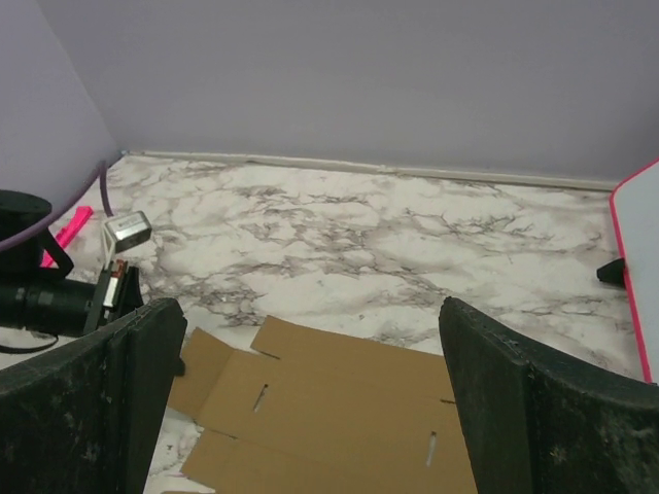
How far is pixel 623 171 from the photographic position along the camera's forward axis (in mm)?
617

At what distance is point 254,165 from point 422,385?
532mm

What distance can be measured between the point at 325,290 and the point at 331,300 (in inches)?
0.70

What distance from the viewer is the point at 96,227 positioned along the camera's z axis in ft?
2.50

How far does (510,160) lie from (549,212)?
0.12 meters

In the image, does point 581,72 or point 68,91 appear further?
point 68,91

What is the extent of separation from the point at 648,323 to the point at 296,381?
1.133 feet

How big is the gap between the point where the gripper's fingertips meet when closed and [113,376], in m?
0.07

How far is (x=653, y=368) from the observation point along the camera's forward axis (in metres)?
0.38

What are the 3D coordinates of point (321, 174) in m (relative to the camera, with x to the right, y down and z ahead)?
(-0.013, -0.124, 0.763)

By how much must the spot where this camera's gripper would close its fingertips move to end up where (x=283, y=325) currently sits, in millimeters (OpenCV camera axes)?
(-48, 74, 383)

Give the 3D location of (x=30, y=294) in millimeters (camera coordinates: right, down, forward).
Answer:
(-267, 43, 392)

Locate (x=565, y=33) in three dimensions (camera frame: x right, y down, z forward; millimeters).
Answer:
(281, -254, 530)

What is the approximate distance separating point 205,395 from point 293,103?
486mm

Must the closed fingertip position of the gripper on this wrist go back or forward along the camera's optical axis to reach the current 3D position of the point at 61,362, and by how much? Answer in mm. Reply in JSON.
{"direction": "back", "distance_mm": 61}

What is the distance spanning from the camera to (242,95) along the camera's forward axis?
2.540 ft

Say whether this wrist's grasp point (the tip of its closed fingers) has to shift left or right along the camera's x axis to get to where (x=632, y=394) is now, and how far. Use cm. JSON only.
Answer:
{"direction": "right", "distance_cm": 5.2}

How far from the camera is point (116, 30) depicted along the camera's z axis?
78.0cm

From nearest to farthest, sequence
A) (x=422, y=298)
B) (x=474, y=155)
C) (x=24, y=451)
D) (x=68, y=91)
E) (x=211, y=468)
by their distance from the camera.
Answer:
(x=24, y=451) → (x=211, y=468) → (x=422, y=298) → (x=474, y=155) → (x=68, y=91)

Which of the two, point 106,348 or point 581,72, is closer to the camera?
point 106,348

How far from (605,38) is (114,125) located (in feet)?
2.96

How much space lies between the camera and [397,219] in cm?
64.2

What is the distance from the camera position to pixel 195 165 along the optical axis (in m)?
0.87

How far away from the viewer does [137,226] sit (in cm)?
47.0

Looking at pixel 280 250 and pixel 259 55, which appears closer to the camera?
pixel 280 250

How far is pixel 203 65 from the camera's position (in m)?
0.76

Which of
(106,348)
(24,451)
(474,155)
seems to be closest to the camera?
(24,451)
